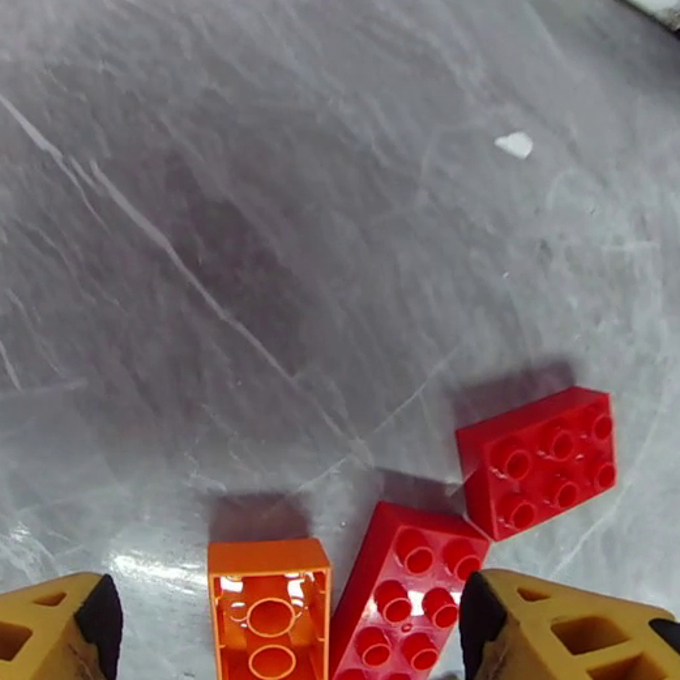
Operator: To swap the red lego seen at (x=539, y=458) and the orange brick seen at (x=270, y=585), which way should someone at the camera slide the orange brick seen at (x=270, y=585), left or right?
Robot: right
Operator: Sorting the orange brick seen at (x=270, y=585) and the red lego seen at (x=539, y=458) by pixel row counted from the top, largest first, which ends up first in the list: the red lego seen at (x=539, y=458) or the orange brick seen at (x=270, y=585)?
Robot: the orange brick
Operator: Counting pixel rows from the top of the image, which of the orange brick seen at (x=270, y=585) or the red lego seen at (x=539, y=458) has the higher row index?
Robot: the orange brick
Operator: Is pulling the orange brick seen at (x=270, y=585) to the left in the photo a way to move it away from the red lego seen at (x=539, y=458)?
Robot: yes
